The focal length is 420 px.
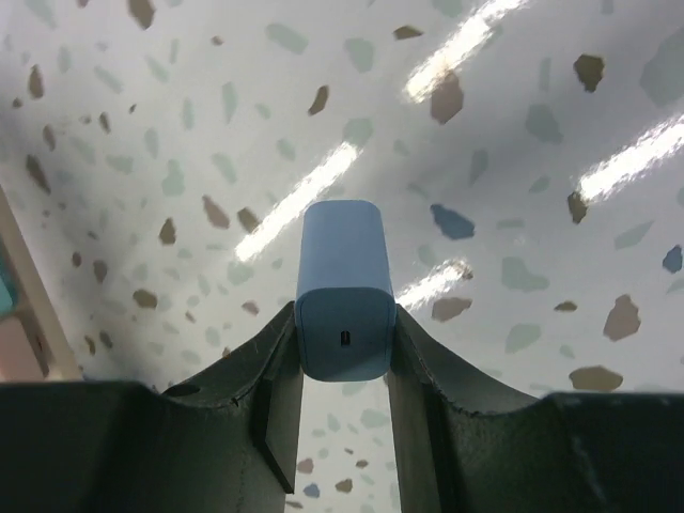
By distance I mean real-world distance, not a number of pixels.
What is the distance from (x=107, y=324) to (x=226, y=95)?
0.680 ft

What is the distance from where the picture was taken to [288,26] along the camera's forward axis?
6.73 inches

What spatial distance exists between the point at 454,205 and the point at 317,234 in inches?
3.08

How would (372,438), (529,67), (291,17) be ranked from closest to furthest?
1. (529,67)
2. (291,17)
3. (372,438)

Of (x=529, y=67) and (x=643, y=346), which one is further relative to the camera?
(x=643, y=346)

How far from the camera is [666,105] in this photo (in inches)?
5.52

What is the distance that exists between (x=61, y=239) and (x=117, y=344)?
8.6cm

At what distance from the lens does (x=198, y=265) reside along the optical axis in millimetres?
249

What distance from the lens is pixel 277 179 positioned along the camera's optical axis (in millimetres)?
205

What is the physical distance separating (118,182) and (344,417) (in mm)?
196

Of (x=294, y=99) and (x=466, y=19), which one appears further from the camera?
(x=294, y=99)

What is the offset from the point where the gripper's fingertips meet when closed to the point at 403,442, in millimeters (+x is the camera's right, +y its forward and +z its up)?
(15, -43, -28)

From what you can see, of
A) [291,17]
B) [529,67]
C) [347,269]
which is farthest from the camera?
[291,17]

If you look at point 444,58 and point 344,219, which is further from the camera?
point 444,58

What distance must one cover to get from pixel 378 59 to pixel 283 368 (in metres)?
0.127

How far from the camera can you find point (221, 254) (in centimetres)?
23.9

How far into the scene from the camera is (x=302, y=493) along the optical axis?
31.7cm

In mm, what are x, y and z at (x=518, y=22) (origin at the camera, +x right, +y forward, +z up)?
(58, 144, 83)

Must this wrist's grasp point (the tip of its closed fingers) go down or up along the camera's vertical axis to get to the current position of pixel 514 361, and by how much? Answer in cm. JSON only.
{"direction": "down", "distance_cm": 3.0}

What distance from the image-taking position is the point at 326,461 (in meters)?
0.290

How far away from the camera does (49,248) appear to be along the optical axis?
29.3cm

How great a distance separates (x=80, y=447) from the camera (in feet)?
0.106

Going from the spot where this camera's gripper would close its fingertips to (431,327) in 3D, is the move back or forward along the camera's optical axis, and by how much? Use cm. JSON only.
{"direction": "forward", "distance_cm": 6.2}

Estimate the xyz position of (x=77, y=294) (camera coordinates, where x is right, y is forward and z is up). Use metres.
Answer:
(-0.200, 0.305, -0.023)

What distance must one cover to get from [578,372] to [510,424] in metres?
0.179

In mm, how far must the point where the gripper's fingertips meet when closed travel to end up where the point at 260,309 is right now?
111

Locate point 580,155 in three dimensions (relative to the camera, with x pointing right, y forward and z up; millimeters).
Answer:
(86, 155, 40)
